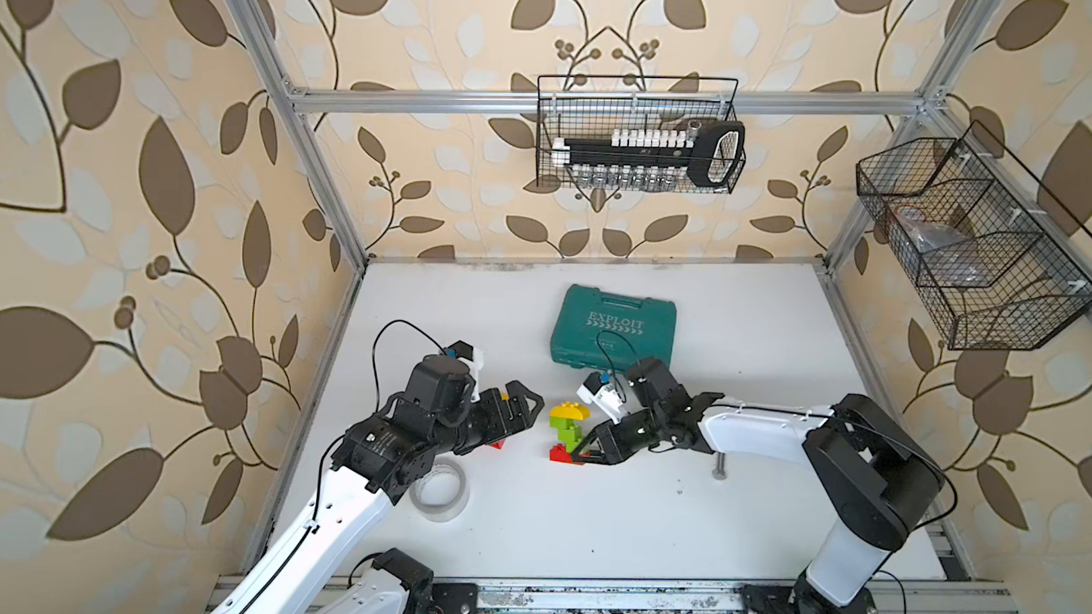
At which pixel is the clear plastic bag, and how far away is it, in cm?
(950, 255), 71.2 cm
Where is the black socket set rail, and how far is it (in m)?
(710, 152), 0.846 m
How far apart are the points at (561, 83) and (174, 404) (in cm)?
80.6
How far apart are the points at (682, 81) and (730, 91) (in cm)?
8.9
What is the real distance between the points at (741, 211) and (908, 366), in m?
0.468
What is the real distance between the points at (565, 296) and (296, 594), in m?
0.766
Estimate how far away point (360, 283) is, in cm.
123.3
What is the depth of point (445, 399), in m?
0.568
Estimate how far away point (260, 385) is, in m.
0.891
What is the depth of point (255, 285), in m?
0.873
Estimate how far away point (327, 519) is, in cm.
46.3
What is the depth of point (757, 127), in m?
0.976
